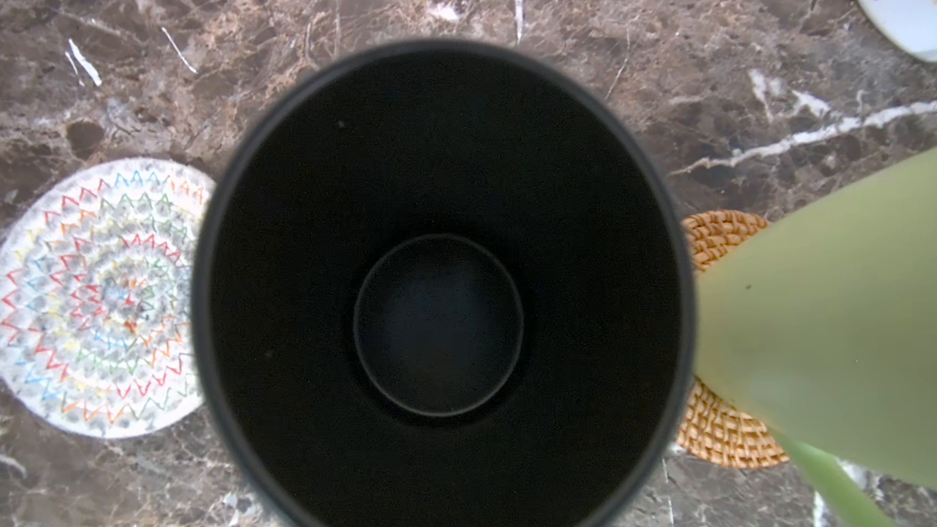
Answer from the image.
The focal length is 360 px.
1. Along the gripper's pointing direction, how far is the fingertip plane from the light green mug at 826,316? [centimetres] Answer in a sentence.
In the gripper's forward direction, the gap from the tips to the light green mug at 826,316 measures 1.5 cm.
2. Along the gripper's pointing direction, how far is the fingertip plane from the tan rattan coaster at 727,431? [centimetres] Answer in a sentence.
In the gripper's forward direction, the gap from the tips to the tan rattan coaster at 727,431 measures 5.1 cm.
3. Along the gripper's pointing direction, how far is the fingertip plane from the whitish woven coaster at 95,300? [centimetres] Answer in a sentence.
In the gripper's forward direction, the gap from the tips to the whitish woven coaster at 95,300 measures 6.5 cm.
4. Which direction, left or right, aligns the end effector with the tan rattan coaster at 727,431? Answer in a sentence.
Relative to my fingers, the tan rattan coaster at 727,431 is on my right.
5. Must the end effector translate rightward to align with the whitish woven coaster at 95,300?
No.
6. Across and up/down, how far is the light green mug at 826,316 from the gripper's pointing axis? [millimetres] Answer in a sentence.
The in-plane displacement from the gripper axis to the light green mug at 826,316 amounts to 93 mm right and 42 mm up.
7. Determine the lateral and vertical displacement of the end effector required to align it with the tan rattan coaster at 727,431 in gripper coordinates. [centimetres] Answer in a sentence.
The in-plane displacement from the gripper axis to the tan rattan coaster at 727,431 amounts to 11.8 cm right and 3.1 cm down.
